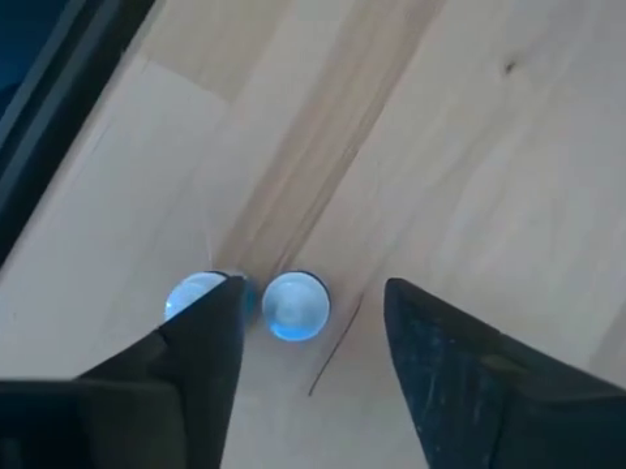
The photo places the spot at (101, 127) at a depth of 5.7 inches.
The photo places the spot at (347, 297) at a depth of 5.4 inches.
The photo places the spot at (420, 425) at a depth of 3.5 inches.
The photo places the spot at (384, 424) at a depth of 5.3 inches.
